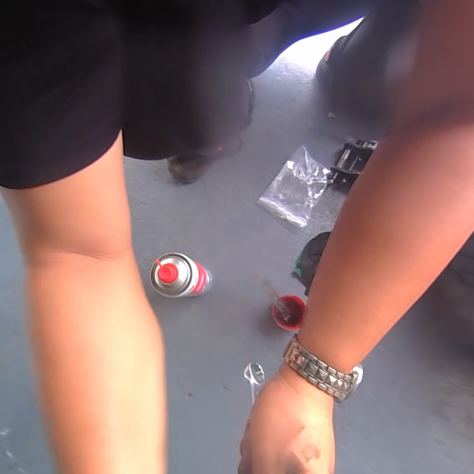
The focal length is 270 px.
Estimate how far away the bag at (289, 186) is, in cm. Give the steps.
Endpoints: (319, 162), (278, 217)
Actual size ≈ 15.4 cm
Size in pixels = √((319 - 278)² + (217 - 162)²) = 69 px
Depth = focal length · actual size / size in pixels = 270 · 15.4 / 69 = 60.3 cm
